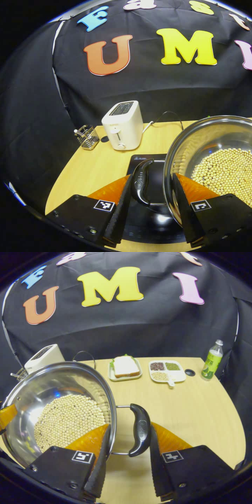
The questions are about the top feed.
(1) Which has the larger distance to the camera, the beans at column 231, row 175 or the spot at column 126, row 105?
[1] the beans at column 231, row 175
[2] the spot at column 126, row 105
Solution: 2
(2) In this image, which is closer: the spot at column 124, row 149 or the spot at column 185, row 135?
[1] the spot at column 185, row 135
[2] the spot at column 124, row 149
Solution: 1
(3) Need depth of the spot at column 83, row 170 from the camera.
[1] 0.773 meters
[2] 0.204 meters
[3] 0.397 meters
[4] 0.105 meters
Solution: 3
(4) Estimate how far from the lens the spot at column 171, row 56 is.
[1] 0.463 meters
[2] 0.236 meters
[3] 0.120 meters
Solution: 1
(5) i need the depth for the spot at column 211, row 205
[1] 0.078 meters
[2] 0.041 meters
[3] 0.147 meters
[4] 0.277 meters
Solution: 2
(6) What's the distance from my viewpoint to the spot at column 140, row 60?
[1] 1.011 meters
[2] 0.133 meters
[3] 0.514 meters
[4] 0.261 meters
Solution: 3
(7) Measure the spot at column 211, row 205 to the beans at column 231, row 175, straight line.
[1] 0.155 meters
[2] 0.271 meters
Solution: 1
